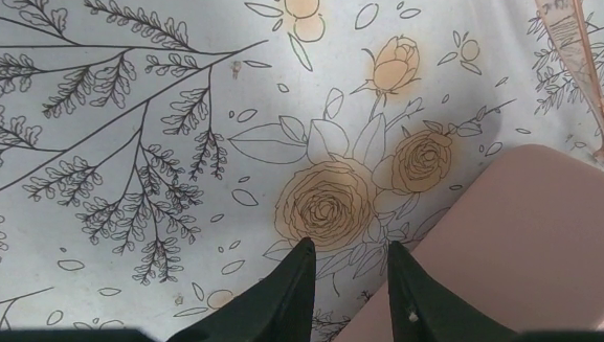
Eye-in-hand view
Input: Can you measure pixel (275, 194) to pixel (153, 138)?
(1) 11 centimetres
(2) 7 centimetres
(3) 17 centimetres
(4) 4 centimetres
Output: 4
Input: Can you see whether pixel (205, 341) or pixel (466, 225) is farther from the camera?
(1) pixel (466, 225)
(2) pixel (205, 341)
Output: 1
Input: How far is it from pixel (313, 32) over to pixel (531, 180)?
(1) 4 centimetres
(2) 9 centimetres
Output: 2
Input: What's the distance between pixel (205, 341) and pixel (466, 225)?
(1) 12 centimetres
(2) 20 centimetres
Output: 1
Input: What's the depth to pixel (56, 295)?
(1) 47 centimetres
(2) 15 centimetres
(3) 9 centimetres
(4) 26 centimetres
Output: 2
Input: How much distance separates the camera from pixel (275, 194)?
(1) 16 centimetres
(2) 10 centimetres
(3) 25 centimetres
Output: 1
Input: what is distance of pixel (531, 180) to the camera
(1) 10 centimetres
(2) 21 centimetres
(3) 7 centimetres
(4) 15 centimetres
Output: 4
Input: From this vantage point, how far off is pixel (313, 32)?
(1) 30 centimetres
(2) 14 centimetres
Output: 2
